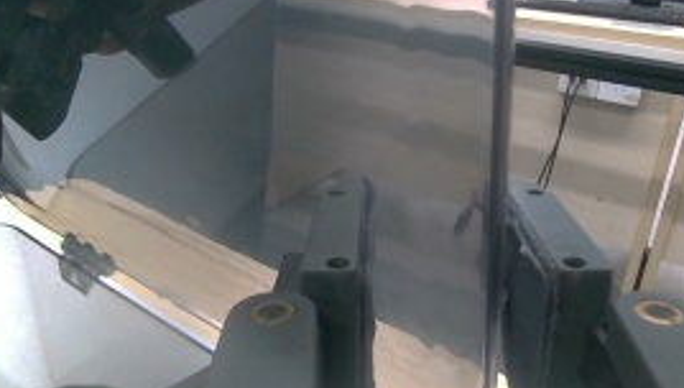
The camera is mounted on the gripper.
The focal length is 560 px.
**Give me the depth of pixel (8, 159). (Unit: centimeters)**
23.3 cm

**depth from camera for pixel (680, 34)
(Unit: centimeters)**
106.8 cm

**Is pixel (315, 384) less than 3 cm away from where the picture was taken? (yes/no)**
no

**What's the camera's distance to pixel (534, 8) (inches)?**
54.0 in

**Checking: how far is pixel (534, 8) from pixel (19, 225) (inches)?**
54.2 in

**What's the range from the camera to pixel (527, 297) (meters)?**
0.080 m

